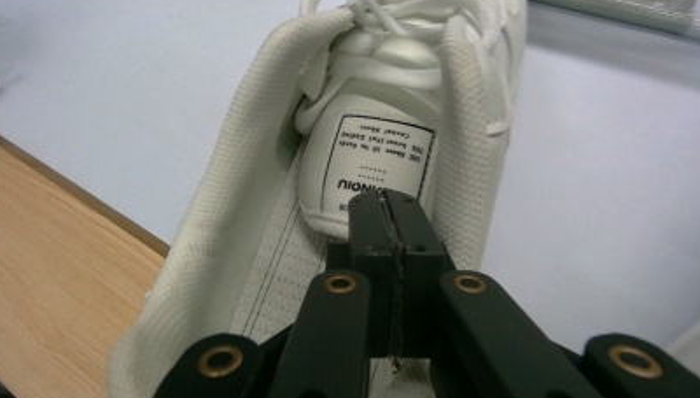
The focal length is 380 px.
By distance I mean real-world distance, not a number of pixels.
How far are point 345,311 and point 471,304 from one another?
0.022 metres

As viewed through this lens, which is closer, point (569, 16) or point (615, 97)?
point (615, 97)

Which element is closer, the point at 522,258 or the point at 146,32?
the point at 522,258

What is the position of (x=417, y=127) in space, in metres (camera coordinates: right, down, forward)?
(0.024, -0.025, 0.135)

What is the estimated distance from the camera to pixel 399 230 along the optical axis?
0.086 meters

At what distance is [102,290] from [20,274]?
0.055 meters

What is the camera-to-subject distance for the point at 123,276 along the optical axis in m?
0.203

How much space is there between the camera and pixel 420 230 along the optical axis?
86 mm

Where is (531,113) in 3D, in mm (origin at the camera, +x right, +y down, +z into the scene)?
(100, -47, 209)

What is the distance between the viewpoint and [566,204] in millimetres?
182

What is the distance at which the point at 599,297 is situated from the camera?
0.528ft

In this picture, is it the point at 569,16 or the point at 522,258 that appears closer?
the point at 522,258

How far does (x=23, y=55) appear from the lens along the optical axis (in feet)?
0.937

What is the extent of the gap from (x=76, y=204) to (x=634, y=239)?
0.986ft

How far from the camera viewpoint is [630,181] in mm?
184

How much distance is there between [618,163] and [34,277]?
0.317 m

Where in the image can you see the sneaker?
(266,181)

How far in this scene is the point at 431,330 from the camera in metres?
0.077
